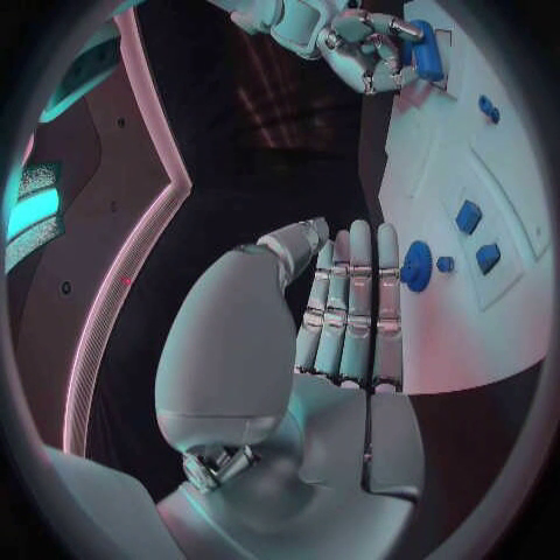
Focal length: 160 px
the surface at 413,268 distance from lens: 0.19m
Distance (the surface at 413,268, the surface at 166,202): 1.70m
camera range to the surface at 174,201: 1.24m
camera-to-surface at 166,202 distance: 1.18m
